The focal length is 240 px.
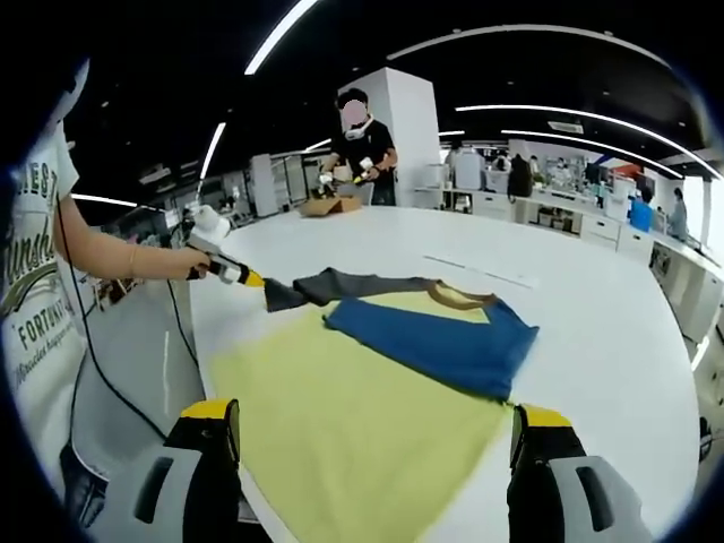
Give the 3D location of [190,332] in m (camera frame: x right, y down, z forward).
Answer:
(-0.403, 0.087, 0.419)

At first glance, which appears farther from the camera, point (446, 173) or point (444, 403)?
point (446, 173)

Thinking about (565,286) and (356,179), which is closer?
(565,286)

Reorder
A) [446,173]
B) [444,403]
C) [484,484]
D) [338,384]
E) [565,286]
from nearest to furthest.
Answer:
[484,484]
[444,403]
[338,384]
[565,286]
[446,173]

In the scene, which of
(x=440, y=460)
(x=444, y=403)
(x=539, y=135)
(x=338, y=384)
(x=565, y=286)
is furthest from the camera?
(x=539, y=135)

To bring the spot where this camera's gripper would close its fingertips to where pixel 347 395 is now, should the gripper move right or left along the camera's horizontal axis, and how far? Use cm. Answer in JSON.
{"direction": "left", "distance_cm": 3.8}

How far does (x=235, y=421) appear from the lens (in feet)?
0.281

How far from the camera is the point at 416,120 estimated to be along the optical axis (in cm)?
275.3

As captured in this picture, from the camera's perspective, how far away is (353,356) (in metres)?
0.309

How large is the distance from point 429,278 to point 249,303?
0.398m

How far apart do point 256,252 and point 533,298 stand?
0.921m

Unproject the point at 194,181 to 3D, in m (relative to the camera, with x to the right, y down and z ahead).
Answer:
(-4.220, -2.648, 4.078)

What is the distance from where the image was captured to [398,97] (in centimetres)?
248.3

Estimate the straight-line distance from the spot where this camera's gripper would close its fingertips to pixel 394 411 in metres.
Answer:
0.122

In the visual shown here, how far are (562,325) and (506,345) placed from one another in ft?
0.447

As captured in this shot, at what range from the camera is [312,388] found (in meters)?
0.270

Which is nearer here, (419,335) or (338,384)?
(338,384)

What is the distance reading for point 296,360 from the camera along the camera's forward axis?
31.6 centimetres

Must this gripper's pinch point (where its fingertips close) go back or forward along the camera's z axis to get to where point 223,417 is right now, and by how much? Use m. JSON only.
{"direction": "back", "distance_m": 0.053}

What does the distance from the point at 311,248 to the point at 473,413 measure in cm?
72.1

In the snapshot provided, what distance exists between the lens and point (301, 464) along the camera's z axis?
183 mm

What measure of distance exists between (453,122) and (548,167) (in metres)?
2.630

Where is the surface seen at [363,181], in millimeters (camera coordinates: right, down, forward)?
(-56, -772, 1539)

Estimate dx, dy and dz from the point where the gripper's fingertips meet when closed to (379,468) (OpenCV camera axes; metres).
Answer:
(-0.004, 0.103, 0.047)

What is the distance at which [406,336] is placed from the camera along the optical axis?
0.338m

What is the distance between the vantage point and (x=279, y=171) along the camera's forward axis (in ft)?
16.338

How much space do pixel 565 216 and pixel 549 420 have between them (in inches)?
194.99
